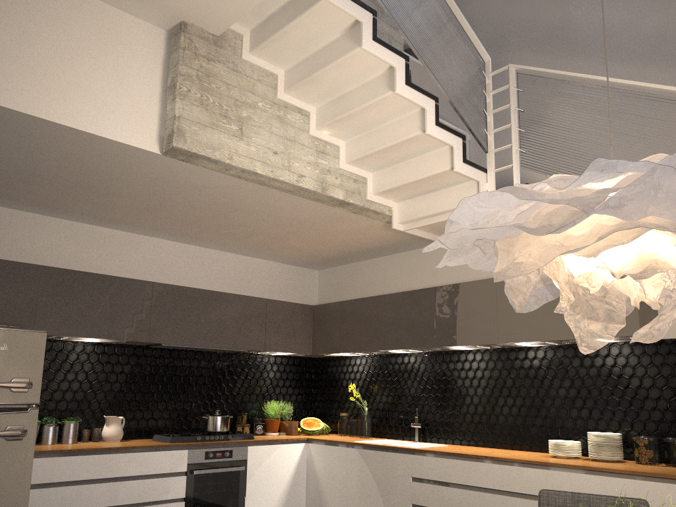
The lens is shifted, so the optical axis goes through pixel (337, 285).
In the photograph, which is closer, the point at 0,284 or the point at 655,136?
the point at 655,136

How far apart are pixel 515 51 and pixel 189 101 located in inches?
124

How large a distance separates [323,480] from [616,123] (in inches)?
150

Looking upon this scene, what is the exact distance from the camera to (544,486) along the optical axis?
385 centimetres

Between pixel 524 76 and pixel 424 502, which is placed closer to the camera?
pixel 524 76

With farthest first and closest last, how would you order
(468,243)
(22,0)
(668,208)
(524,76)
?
1. (524,76)
2. (22,0)
3. (468,243)
4. (668,208)

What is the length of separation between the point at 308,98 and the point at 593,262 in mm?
2852

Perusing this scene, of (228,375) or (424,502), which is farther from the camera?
(228,375)

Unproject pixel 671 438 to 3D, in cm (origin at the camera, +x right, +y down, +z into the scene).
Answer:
(213, 97, 373)

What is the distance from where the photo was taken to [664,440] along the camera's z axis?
376cm

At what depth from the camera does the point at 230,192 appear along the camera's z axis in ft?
13.8

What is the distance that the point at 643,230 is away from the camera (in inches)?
57.4

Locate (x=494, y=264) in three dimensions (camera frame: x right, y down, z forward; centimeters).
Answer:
(57, -8, 213)

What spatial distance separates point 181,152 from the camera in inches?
139

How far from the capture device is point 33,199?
14.6ft

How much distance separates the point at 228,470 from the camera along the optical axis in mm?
5002

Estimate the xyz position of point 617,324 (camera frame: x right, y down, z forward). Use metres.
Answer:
(0.92, 0.13, 1.92)

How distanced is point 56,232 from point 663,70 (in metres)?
4.90

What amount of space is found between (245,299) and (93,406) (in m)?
1.64

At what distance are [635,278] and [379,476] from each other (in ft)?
12.4

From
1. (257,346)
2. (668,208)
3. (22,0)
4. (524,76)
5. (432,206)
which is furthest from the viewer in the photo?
(257,346)

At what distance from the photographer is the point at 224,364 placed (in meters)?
5.82

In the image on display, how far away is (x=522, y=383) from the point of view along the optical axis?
4.72 m
